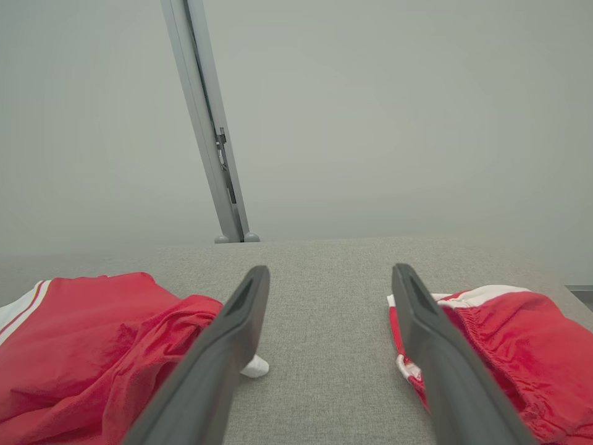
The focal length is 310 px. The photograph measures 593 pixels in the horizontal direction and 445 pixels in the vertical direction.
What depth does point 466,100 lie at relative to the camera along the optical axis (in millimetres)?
602

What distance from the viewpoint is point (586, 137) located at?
1.917 feet

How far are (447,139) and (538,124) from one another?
0.184 m

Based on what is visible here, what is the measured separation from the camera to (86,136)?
2.479 feet

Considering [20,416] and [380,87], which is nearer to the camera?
[20,416]

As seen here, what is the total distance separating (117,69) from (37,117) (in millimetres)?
244

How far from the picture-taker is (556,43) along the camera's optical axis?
20.93 inches

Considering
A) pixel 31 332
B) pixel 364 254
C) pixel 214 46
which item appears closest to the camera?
pixel 31 332

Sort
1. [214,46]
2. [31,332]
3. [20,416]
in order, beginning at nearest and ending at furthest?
[20,416]
[31,332]
[214,46]

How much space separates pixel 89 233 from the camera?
884 mm

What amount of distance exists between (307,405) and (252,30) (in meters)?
0.651

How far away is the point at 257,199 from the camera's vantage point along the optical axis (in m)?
0.784

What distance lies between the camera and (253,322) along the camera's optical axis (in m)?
0.084

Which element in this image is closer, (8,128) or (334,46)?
(334,46)

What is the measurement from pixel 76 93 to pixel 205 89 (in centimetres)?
28.0

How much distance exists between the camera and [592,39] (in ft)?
1.695

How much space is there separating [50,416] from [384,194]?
666 millimetres

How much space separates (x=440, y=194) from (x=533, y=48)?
321 millimetres

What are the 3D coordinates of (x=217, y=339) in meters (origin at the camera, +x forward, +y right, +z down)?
(0.075, -0.019, 0.028)

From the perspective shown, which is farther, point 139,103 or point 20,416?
point 139,103

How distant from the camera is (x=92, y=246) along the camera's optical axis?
0.897 m

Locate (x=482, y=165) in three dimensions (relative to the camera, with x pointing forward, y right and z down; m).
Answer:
(0.649, 0.412, -0.127)

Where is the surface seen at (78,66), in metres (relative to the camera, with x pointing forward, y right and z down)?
(0.689, -0.451, -0.323)
